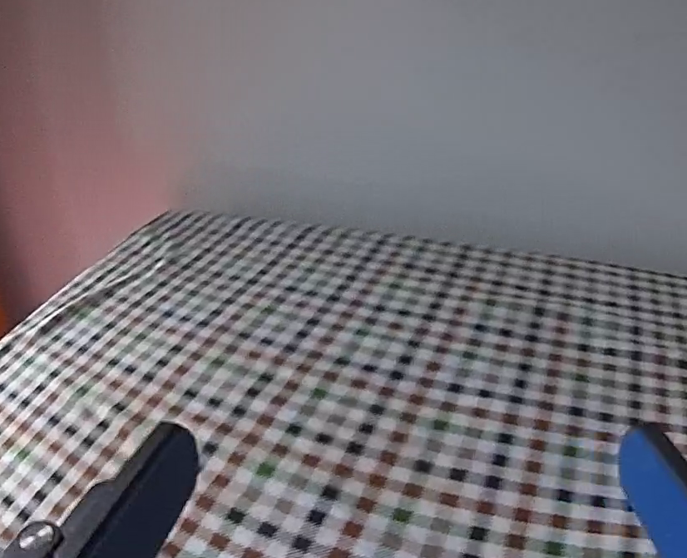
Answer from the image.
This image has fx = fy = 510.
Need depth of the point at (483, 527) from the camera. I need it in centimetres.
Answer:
18.2 cm.
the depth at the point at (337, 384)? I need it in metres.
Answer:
0.265 m.
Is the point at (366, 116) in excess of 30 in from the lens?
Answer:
No.
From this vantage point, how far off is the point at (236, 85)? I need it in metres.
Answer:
0.415 m.
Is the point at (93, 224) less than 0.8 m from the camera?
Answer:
Yes.
